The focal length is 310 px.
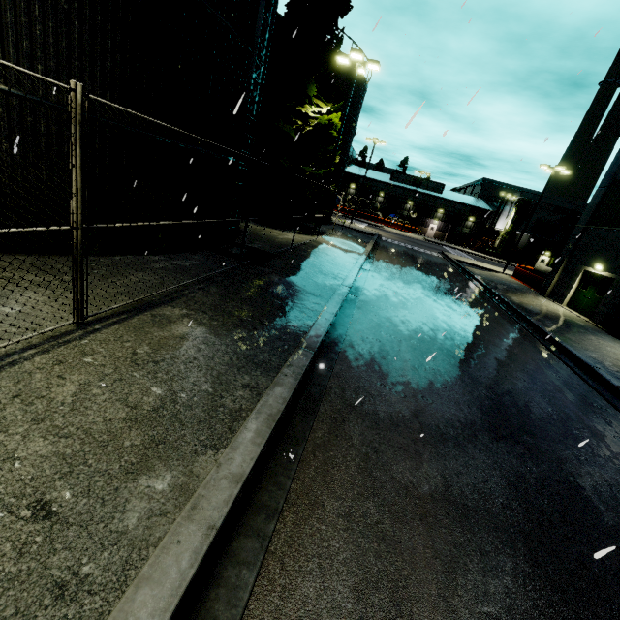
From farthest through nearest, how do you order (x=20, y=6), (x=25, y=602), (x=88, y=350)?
(x=20, y=6), (x=88, y=350), (x=25, y=602)

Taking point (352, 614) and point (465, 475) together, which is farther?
point (465, 475)

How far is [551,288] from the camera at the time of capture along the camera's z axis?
2184 cm

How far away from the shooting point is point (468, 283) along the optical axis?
1972 centimetres

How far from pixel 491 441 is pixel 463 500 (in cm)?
162

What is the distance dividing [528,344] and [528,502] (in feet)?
26.7

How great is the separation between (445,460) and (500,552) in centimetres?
113

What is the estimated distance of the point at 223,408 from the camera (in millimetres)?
4277

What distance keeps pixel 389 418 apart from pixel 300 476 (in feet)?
6.22

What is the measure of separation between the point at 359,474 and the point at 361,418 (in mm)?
1029

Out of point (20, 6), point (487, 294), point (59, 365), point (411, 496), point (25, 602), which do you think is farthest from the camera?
point (487, 294)

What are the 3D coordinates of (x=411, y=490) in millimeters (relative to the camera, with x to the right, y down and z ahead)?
(1178, 2102, 3607)

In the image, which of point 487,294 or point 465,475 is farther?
point 487,294

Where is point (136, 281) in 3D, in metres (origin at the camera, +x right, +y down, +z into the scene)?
(-3.74, -0.61, 6.66)

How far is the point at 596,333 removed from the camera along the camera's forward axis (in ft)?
48.8

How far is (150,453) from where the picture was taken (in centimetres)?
336

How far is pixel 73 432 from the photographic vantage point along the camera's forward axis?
317cm

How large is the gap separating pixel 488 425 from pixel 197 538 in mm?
4898

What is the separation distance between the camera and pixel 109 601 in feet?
7.34

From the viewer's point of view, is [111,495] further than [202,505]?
Yes

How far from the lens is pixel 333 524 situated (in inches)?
118

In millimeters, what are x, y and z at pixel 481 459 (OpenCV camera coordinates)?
(2459, 2141, 4434)

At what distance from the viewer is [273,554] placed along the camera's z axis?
103 inches
